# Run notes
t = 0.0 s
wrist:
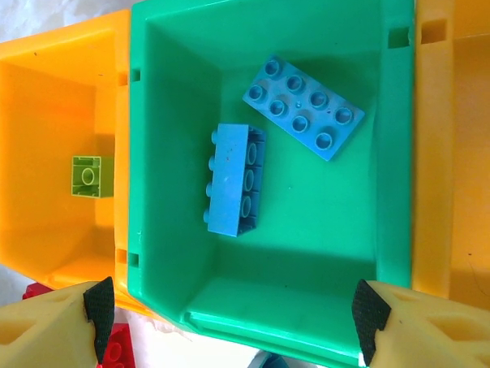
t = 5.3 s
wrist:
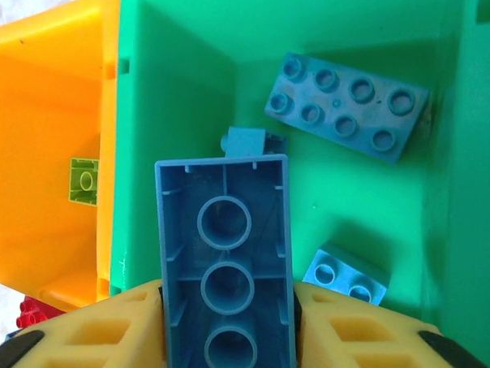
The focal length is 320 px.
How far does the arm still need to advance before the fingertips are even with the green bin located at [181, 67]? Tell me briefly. 76mm more.
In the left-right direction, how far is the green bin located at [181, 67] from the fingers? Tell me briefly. Just about 21mm left.
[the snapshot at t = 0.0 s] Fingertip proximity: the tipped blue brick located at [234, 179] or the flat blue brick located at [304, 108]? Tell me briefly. the tipped blue brick
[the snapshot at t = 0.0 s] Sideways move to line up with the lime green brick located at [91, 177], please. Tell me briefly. 108mm left, approximately.
